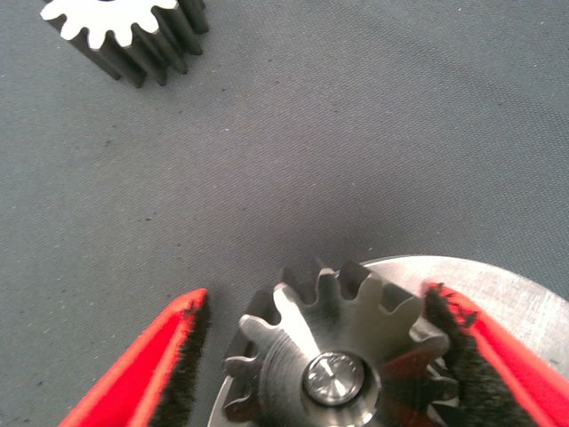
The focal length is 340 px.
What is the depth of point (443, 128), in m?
0.110
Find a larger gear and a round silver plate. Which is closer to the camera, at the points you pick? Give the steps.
Larger gear: at (356, 322), depth ≈ 7.2 cm
Round silver plate: at (507, 288), depth ≈ 10.1 cm
Depths: 7.2 < 10.1
Answer: larger gear
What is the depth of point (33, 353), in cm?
11.2
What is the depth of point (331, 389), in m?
0.075
